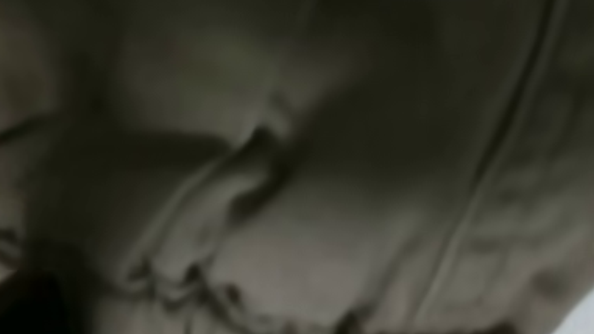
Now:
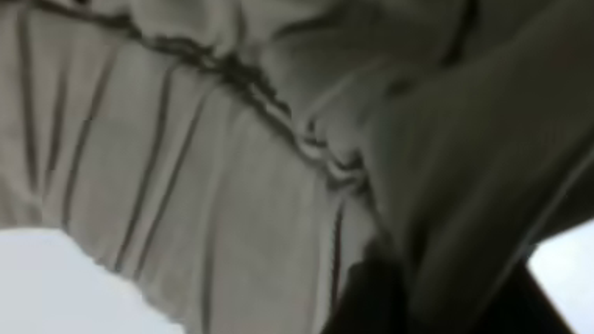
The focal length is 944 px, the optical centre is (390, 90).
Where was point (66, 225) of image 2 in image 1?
out of view
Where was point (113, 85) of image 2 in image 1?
out of view
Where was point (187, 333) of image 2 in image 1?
out of view
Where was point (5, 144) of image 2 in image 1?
out of view
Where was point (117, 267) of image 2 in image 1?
out of view
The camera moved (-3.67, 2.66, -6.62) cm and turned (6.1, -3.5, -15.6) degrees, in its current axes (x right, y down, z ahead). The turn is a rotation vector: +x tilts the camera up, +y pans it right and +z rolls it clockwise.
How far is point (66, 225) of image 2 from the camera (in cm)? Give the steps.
Match in image 1: out of view, so can't triangulate
Depth by eye ≈ 24.3 cm
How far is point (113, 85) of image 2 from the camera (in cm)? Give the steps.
Match in image 1: out of view, so can't triangulate
Depth by eye ≈ 22.7 cm
